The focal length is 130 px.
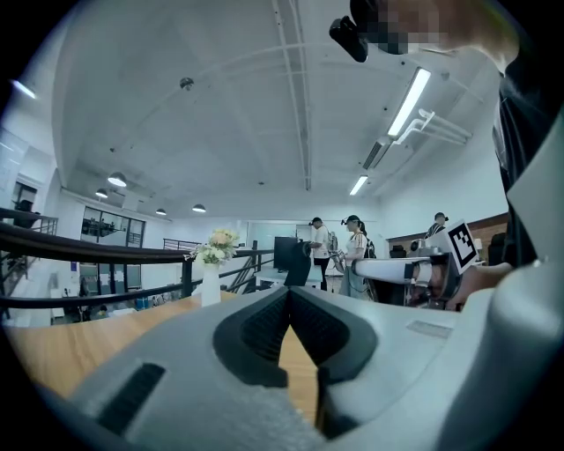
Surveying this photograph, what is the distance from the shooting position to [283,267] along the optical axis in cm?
177.3

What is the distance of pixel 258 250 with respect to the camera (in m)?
2.048

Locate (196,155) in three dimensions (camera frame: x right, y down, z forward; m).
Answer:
(-2.560, -1.915, 3.104)

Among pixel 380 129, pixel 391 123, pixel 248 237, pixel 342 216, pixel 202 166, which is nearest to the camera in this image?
pixel 391 123

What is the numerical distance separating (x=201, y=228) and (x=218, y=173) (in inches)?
105.53

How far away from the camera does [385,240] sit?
4.279 m

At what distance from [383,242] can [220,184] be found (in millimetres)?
6595

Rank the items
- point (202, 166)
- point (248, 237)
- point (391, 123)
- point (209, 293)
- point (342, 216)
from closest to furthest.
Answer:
1. point (209, 293)
2. point (391, 123)
3. point (202, 166)
4. point (342, 216)
5. point (248, 237)

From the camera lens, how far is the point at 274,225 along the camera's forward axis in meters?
5.597

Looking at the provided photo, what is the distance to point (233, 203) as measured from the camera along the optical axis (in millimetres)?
5328

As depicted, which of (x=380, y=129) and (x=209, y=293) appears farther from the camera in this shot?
(x=380, y=129)

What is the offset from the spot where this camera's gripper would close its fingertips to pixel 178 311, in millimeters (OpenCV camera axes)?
(-499, 351, 328)

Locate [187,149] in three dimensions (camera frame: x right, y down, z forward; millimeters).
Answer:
(-2672, -1988, 2820)

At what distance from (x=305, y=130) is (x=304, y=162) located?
109.6cm

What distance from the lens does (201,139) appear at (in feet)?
8.535

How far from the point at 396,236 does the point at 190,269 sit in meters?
5.203

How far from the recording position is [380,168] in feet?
9.119

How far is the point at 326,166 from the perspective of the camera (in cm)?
372.7

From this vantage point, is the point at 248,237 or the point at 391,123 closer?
the point at 391,123

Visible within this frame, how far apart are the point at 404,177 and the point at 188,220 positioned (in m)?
8.500

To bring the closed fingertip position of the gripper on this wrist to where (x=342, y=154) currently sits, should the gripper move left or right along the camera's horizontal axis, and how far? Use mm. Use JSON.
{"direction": "right", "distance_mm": 1462}

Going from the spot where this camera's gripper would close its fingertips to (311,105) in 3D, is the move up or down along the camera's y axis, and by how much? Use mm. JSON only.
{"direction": "up", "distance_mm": 2068}

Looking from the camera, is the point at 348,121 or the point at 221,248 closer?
the point at 221,248

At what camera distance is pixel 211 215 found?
17.375 ft

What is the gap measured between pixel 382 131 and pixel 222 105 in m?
3.261

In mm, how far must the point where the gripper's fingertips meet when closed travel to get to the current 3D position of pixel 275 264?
1839

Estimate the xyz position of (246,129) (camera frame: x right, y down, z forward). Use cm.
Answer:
(-88.5, -205.5, 251.6)
